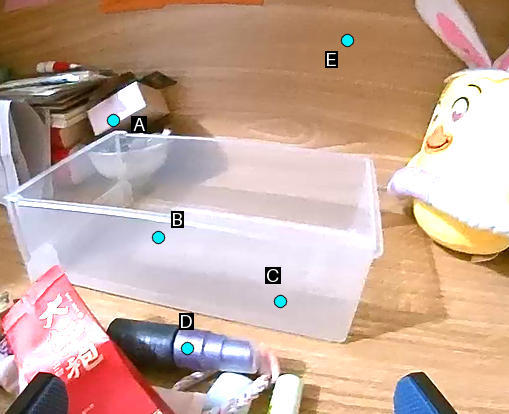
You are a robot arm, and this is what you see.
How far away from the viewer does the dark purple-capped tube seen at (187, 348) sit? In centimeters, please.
The depth is 19.7 cm.
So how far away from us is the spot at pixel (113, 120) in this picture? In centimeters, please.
41.6 cm or so.
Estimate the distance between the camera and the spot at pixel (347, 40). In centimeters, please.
The camera is 40.3 cm from the spot at pixel (347, 40).
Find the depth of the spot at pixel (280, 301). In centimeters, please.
23.3 cm from the camera.
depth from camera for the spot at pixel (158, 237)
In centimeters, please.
About 23.0 cm from the camera.
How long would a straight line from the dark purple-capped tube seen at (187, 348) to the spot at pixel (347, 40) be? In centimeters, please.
Roughly 36.7 cm in a straight line.
